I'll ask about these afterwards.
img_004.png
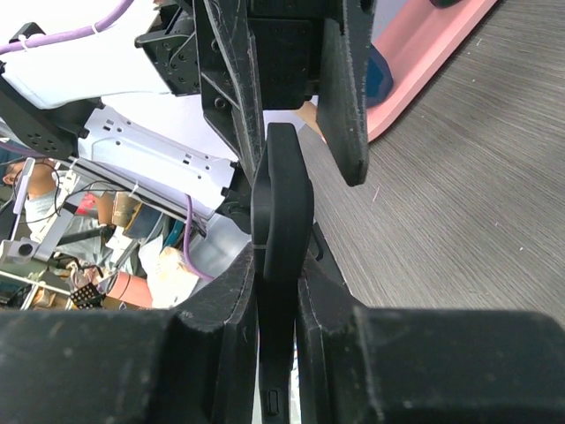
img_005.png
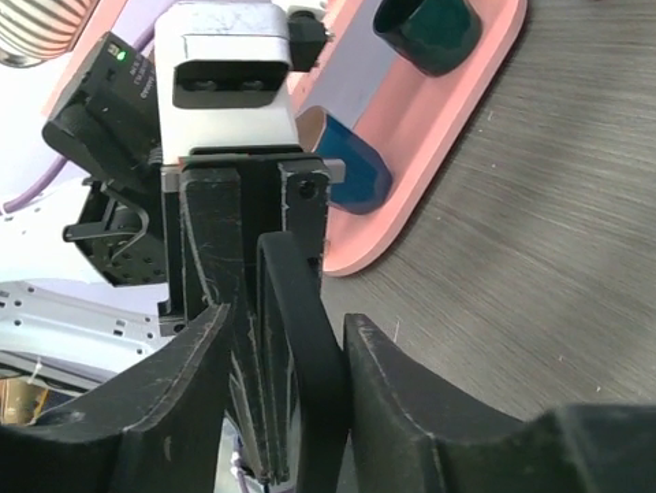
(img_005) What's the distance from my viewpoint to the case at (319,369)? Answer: approximately 4.9 in
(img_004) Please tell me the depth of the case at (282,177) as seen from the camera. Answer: approximately 3.8 in
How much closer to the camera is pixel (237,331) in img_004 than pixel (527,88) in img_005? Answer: 18.6 in
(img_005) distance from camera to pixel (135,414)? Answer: approximately 2.9 in
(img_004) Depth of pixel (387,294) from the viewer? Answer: approximately 15.3 in
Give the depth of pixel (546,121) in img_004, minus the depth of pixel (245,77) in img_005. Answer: 5.5 in
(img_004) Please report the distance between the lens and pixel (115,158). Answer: approximately 17.6 in
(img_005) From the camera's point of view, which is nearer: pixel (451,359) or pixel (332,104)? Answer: pixel (451,359)
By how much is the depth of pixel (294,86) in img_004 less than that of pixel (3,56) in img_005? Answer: 10.6 in
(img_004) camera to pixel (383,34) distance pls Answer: approximately 23.4 in
